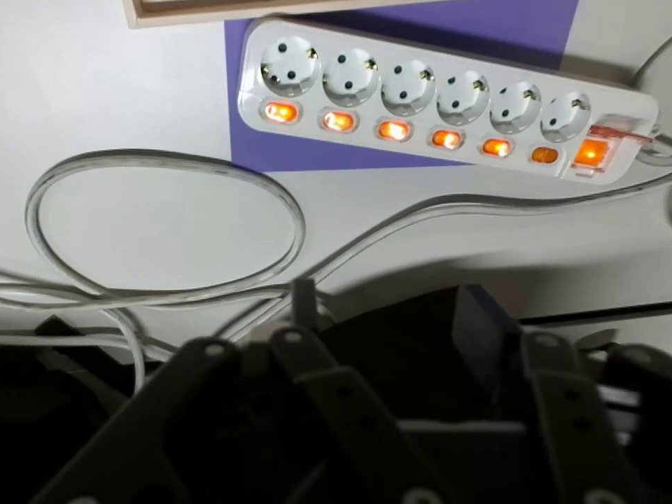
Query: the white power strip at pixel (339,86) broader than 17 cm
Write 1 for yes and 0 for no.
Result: 0
